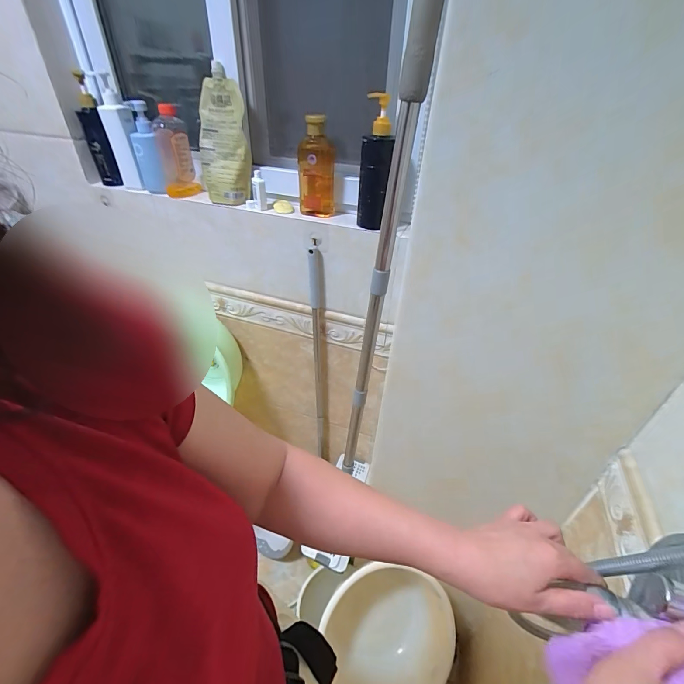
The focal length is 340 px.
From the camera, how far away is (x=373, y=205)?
64.5 cm

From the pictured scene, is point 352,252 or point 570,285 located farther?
point 352,252

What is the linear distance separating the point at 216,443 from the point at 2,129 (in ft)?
2.896

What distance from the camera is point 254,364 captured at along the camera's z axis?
0.984m

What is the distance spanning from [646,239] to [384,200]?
1.234ft

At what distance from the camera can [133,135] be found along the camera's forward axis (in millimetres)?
670

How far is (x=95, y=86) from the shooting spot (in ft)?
2.139

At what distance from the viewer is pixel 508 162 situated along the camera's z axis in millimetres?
390

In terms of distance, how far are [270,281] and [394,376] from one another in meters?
0.375

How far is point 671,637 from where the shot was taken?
23.9cm

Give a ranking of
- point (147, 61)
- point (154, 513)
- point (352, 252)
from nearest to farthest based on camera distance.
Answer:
point (154, 513) < point (352, 252) < point (147, 61)

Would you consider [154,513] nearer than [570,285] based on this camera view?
Yes

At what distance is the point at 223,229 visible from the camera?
2.502ft

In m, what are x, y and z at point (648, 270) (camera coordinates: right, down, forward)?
(0.358, -0.083, 0.403)

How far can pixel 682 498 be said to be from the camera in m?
0.407

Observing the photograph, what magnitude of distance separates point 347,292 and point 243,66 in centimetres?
46.1

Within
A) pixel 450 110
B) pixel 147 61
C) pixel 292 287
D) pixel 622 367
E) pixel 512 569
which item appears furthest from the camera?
pixel 147 61

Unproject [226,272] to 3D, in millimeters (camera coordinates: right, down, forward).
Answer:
(-275, -166, 823)

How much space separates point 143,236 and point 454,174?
72.6cm

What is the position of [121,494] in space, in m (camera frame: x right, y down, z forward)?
(-0.117, 0.081, 0.183)

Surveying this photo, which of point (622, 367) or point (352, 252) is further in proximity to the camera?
point (352, 252)

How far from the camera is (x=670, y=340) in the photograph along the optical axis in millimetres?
430

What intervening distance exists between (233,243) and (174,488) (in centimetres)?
65.7
